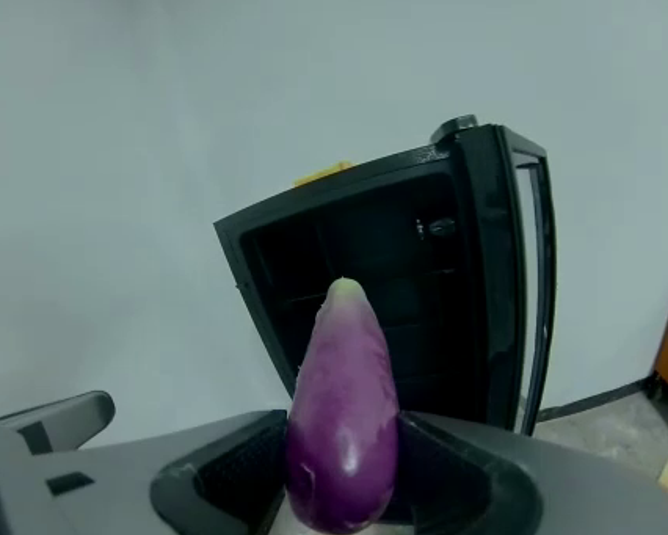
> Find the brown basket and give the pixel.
I don't see any brown basket in this image.
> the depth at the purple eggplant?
8.0 centimeters.
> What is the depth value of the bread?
I can't spot any bread.
